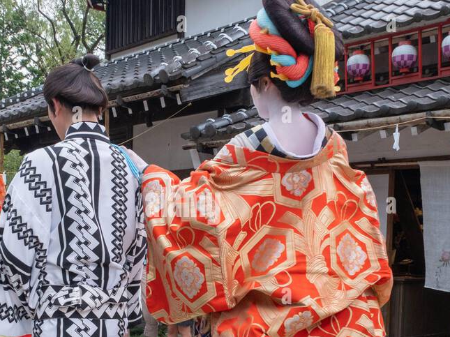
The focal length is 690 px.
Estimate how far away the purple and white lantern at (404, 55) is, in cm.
710.5
